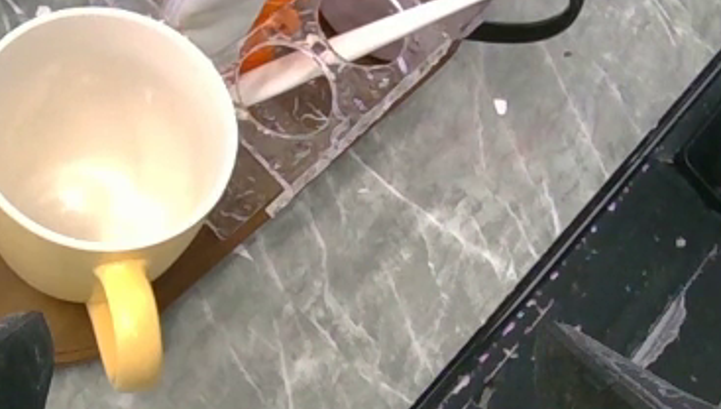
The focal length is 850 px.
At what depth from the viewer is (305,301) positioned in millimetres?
396

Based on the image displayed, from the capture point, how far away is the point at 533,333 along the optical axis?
435mm

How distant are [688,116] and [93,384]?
0.383 metres

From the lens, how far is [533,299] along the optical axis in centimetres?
44.2

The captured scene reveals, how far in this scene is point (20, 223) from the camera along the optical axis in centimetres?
23.2

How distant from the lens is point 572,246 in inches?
18.34

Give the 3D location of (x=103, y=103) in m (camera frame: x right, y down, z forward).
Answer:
(-0.093, -0.036, 0.304)

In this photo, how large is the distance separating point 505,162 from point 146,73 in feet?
0.772

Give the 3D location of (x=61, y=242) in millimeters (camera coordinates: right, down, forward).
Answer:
(-84, 11, 234)

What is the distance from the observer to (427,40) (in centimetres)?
33.8

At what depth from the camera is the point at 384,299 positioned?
41.1 centimetres

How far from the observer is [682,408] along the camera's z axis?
102mm

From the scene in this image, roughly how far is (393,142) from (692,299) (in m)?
0.190

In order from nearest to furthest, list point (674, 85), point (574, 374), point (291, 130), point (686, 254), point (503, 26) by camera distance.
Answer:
point (574, 374), point (291, 130), point (503, 26), point (686, 254), point (674, 85)

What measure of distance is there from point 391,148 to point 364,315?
0.091 m

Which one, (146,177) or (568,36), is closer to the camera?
(146,177)

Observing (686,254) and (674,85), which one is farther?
(674,85)

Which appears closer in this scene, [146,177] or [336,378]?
[146,177]

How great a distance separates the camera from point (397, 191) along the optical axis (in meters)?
0.435

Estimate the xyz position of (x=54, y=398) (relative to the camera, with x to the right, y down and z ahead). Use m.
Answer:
(-0.126, 0.080, 0.340)

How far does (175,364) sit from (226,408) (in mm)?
29

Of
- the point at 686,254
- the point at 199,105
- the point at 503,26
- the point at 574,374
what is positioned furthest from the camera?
the point at 686,254

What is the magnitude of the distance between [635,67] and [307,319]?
10.71 inches
